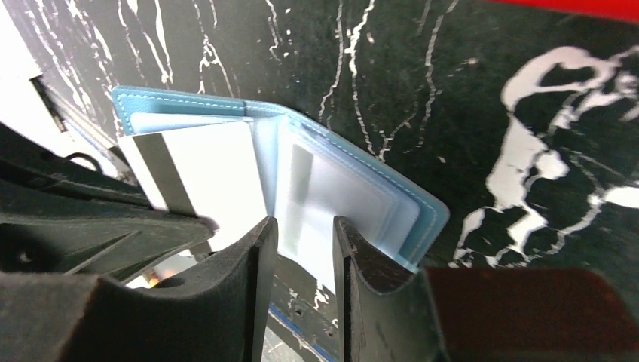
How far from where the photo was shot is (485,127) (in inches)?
3.78

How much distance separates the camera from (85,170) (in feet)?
0.520

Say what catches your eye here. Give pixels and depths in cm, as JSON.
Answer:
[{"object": "pale card", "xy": [212, 162], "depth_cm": 15.2}]

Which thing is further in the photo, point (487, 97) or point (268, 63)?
point (268, 63)

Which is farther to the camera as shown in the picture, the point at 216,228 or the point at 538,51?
the point at 216,228

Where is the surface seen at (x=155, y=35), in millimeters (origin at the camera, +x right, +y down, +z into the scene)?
(-98, -89, 194)

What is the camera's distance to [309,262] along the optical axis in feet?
0.635

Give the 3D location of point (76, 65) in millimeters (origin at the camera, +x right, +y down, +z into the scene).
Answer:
(-247, -121, 328)

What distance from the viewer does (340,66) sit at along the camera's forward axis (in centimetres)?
11.9

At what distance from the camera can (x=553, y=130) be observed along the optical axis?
0.085 meters

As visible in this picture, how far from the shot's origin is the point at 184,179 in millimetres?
156

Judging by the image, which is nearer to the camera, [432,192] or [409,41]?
[409,41]

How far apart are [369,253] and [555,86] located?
6.4 cm

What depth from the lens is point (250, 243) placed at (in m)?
0.108

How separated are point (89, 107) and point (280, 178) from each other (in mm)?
344

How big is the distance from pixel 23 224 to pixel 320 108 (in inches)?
5.07

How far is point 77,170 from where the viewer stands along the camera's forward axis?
0.156 m

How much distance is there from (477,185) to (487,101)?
2.9 cm
